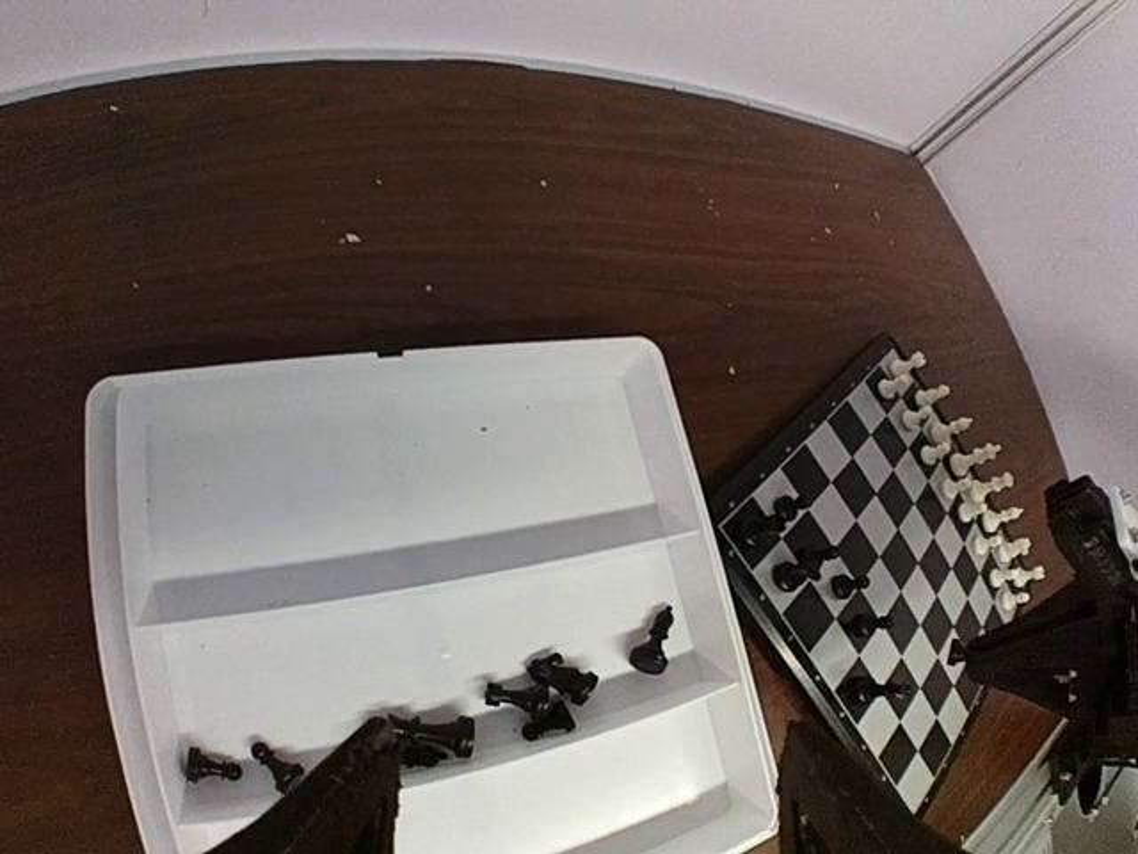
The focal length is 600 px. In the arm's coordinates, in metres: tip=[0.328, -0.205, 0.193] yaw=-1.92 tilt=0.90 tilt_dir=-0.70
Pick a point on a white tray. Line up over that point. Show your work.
White tray: pixel (338, 541)
Where the gripper would land: (433, 707)
Error right in the image: about -0.049 m
Error up in the image: about 0.071 m
Image right, in the arm's axes = (cos(yaw), sin(yaw)) = (cos(-1.92), sin(-1.92)) = (-0.342, -0.940)
Image up, in the arm's axes = (-sin(yaw), cos(yaw)) = (0.940, -0.342)
Move = error right * image right + error up * image up = -0.049 * (-0.342, -0.940) + 0.071 * (0.940, -0.342) = (0.083, 0.022) m
New position = tip + move = (0.328, -0.205) + (0.083, 0.022) = (0.411, -0.183) m
Length of the move = sqrt(0.083^2 + 0.022^2) = 0.086 m
Lined up already (within 0.02 m)? 0.086 >= 0.02, so no
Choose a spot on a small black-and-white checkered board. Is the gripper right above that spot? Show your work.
Small black-and-white checkered board: pixel (847, 454)
Where the gripper would land: (433, 707)
Error right in the image: about 0.259 m
Error up in the image: about 0.158 m
Image right, in the arm's axes = (cos(yaw), sin(yaw)) = (cos(-1.92), sin(-1.92)) = (-0.342, -0.940)
Image up, in the arm's axes = (-sin(yaw), cos(yaw)) = (0.940, -0.342)
Move = error right * image right + error up * image up = 0.259 * (-0.342, -0.940) + 0.158 * (0.940, -0.342) = (0.060, -0.297) m
New position = tip + move = (0.328, -0.205) + (0.060, -0.297) = (0.388, -0.502) m
Length of the move = sqrt(0.060^2 + (-0.297)^2) = 0.303 m
Lined up (within 0.02 m)? 0.303 >= 0.02, so no
